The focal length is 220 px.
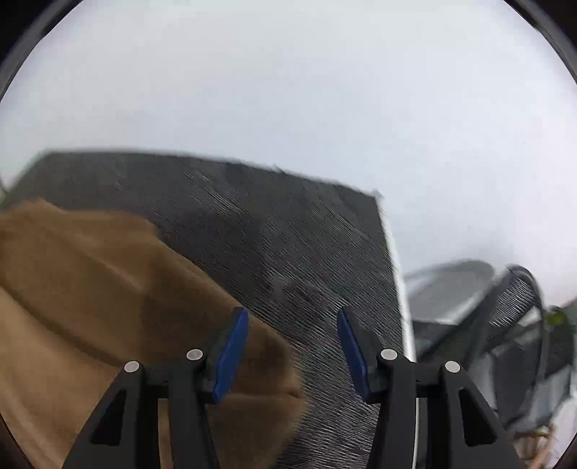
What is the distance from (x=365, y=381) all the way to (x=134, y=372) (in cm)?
8.4

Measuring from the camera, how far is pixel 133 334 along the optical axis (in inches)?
4.88

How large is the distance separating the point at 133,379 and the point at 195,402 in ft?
0.089

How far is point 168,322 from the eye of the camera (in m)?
0.140

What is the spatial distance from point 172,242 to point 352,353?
0.669 ft

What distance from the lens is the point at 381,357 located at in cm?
7.2

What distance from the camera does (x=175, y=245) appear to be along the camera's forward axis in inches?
8.27

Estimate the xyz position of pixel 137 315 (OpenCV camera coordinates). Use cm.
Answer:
(-11.6, 4.9, 13.2)

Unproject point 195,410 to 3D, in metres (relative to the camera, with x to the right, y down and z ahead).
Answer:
(-0.028, 0.047, 0.047)

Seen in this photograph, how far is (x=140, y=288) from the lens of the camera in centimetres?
14.4

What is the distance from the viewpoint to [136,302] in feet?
0.449

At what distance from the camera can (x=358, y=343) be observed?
82mm

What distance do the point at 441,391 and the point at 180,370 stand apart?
9.1 centimetres

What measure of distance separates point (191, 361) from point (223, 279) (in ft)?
0.446

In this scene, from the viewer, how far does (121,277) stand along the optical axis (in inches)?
5.54

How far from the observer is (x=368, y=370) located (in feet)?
0.224

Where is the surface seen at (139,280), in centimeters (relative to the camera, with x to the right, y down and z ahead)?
(-12.2, 2.5, 14.7)
